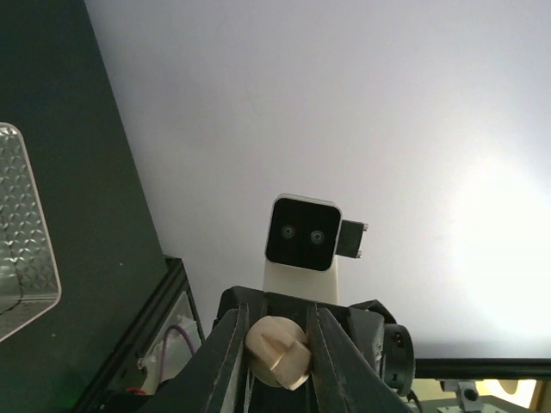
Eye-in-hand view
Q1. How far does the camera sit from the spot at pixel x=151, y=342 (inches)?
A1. approx. 21.8 in

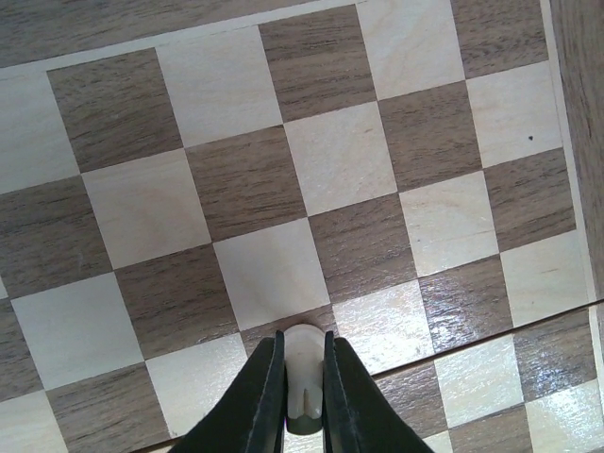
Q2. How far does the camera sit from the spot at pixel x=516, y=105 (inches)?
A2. approx. 4.8 in

